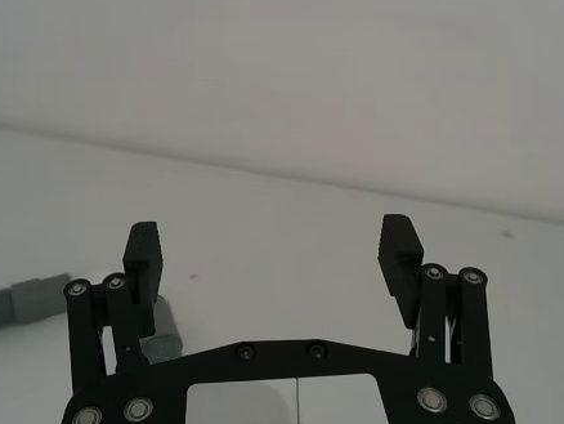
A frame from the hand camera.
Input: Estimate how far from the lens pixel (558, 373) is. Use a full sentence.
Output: Relative to the camera, pixel (558, 373) sits at a depth of 32.3 cm.
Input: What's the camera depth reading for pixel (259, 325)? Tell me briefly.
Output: Pixel (259, 325) appears at a camera distance of 33.0 cm.
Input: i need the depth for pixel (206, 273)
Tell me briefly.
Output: By my estimate, pixel (206, 273) is 36.3 cm from the camera.
